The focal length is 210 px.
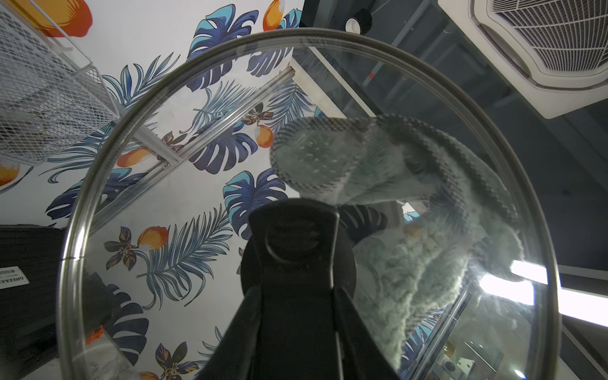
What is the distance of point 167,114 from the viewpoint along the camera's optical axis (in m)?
0.563

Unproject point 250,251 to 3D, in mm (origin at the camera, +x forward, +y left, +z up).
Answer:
(95, 22, -30)

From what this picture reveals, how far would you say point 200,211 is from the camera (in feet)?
2.348

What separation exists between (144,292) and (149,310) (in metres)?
0.053

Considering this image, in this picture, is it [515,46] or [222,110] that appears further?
[515,46]

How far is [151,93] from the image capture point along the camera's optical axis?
14.4cm

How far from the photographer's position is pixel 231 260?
0.707m

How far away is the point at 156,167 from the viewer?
69.8 centimetres

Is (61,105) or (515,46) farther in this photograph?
(515,46)

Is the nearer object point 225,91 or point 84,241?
point 84,241

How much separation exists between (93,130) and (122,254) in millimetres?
401

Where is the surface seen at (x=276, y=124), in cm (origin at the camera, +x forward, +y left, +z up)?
(83.4, 9.0, 20.6)

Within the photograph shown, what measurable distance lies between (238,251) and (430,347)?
2.328ft

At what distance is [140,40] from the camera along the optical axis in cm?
37.4

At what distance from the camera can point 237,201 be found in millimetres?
748

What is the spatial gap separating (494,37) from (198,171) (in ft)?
5.363

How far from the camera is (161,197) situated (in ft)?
2.290
